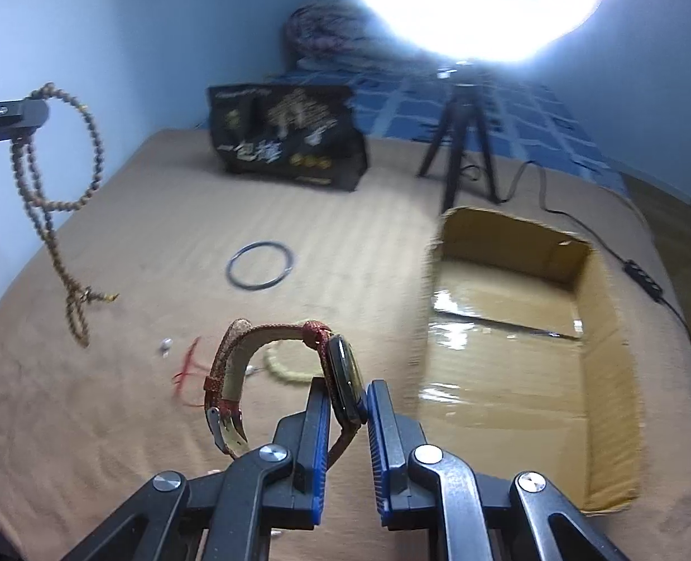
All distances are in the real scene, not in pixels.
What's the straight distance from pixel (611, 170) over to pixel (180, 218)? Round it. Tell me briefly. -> The distance from pixel (611, 170) to pixel (180, 218) is 34 inches.
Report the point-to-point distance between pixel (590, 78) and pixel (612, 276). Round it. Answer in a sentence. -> In the real scene, pixel (590, 78) and pixel (612, 276) are separated by 57 inches, point to point.
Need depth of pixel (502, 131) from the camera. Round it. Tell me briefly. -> Pixel (502, 131) has a depth from the camera of 27 inches.
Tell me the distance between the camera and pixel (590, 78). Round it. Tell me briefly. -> The depth of pixel (590, 78) is 43 inches.
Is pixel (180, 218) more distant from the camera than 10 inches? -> Yes
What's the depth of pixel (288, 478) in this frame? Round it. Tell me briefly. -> Along the camera's viewing axis, pixel (288, 478) is 3 inches out.
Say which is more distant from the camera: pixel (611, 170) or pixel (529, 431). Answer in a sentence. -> Between pixel (611, 170) and pixel (529, 431), the more distant from the lens is pixel (611, 170).
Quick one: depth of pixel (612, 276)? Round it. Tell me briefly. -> Measured from the camera, pixel (612, 276) is 14 inches away.
